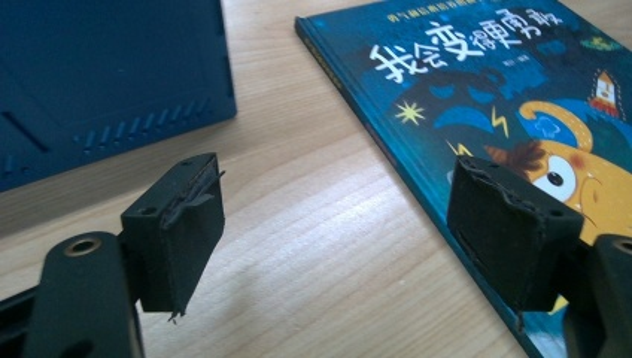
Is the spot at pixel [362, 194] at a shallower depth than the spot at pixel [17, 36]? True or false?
false
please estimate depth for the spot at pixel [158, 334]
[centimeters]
12.0 centimeters
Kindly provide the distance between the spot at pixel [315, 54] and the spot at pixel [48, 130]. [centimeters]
14.4 centimeters
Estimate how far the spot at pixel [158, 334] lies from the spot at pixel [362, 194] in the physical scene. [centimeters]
10.4 centimeters
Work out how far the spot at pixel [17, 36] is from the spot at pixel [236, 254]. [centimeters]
10.4 centimeters
